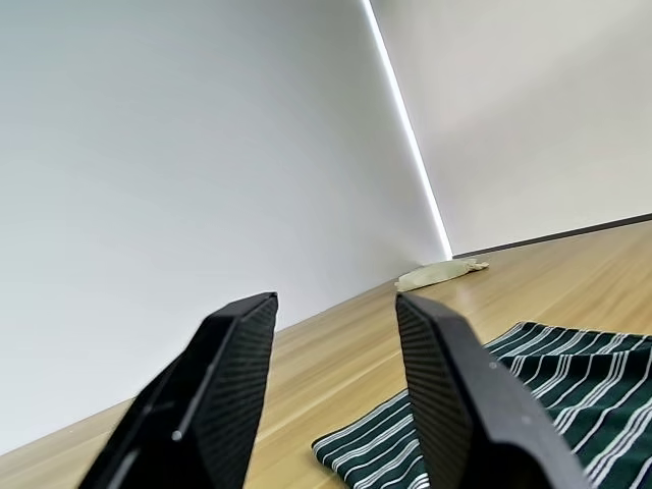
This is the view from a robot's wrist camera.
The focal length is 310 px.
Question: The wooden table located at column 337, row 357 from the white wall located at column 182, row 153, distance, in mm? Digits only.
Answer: 531

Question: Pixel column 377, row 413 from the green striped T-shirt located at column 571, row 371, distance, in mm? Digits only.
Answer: 161

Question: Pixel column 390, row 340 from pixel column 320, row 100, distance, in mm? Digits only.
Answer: 709

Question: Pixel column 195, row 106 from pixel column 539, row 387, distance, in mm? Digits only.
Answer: 775

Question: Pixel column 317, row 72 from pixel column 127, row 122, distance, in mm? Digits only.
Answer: 517

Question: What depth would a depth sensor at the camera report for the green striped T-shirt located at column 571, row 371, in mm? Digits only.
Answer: 246

